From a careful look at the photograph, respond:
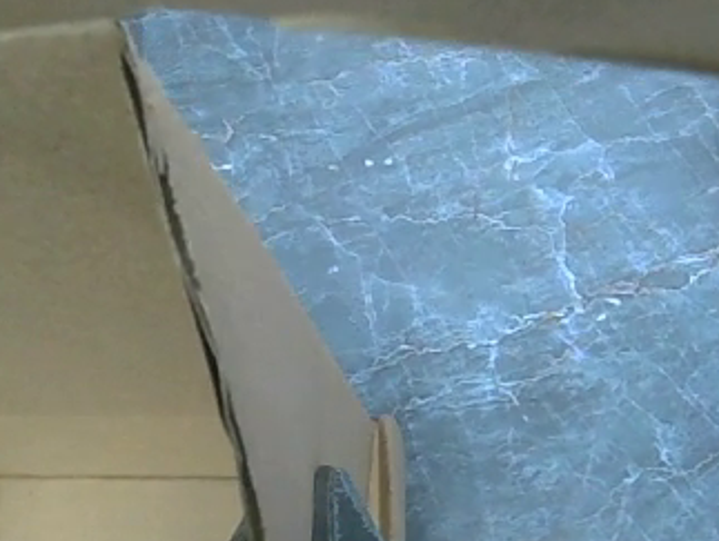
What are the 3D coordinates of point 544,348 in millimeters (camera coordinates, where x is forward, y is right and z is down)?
(295, 62, 27)

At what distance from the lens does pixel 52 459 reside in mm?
270

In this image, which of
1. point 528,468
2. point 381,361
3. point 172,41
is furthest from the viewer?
point 172,41

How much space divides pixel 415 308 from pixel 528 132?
3.17 inches

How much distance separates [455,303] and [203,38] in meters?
0.16

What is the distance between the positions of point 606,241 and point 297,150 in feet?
0.39

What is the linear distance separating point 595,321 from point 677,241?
0.04m

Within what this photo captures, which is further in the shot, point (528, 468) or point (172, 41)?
point (172, 41)

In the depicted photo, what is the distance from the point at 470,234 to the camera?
31.6 centimetres

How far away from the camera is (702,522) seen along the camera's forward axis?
26.6cm

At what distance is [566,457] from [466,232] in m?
0.09

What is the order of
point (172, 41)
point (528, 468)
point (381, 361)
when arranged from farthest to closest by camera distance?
1. point (172, 41)
2. point (381, 361)
3. point (528, 468)

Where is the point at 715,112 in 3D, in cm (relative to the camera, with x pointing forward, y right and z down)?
(32.5, 12.8, -5.6)

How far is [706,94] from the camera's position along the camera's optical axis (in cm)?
32.8

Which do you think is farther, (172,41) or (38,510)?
(172,41)

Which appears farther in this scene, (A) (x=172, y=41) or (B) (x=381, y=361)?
(A) (x=172, y=41)

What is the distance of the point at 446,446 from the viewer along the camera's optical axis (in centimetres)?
28.4

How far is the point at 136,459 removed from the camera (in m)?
0.27

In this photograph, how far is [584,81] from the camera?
13.23 inches

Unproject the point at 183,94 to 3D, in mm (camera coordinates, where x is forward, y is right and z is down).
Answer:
(356, -71, -70)

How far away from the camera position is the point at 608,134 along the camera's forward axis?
0.33m

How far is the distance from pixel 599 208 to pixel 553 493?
10.3 cm

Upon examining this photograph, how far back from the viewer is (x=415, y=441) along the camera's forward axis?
0.938 ft
